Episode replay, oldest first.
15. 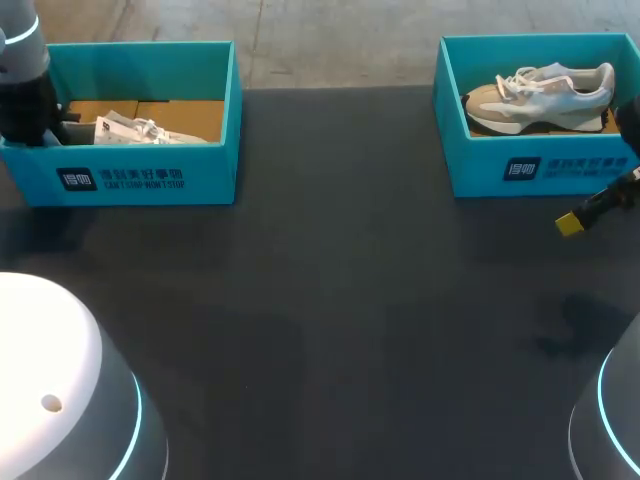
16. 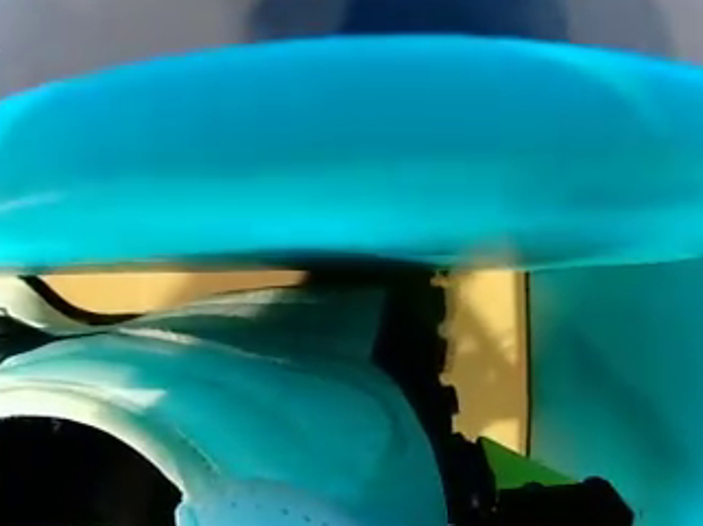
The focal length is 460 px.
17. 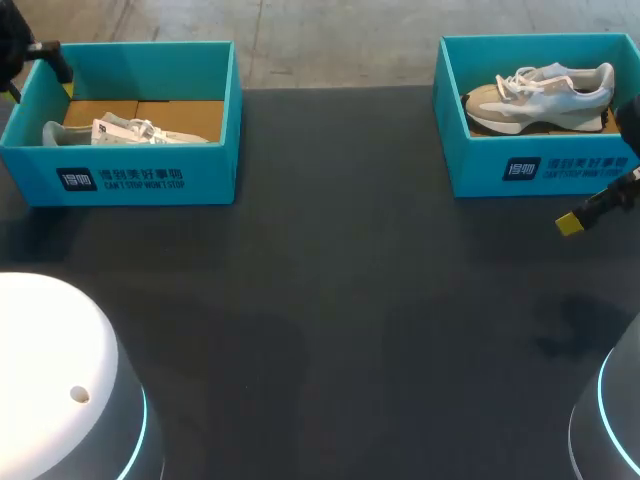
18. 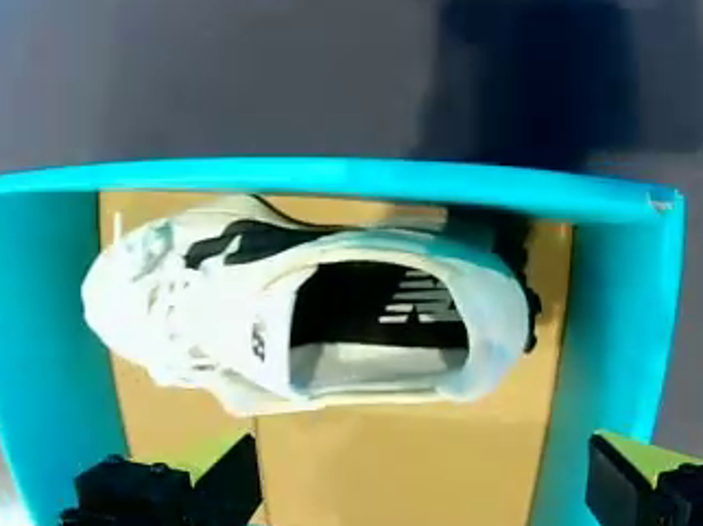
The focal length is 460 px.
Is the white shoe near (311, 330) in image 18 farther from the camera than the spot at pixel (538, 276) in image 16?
yep
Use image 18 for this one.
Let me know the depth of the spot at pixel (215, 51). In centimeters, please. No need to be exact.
30
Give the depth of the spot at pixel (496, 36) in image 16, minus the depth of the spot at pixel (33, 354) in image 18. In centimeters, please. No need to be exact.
-12
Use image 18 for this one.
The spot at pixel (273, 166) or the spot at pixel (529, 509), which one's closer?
spot at pixel (273, 166)
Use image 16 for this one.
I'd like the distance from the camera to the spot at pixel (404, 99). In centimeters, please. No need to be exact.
4
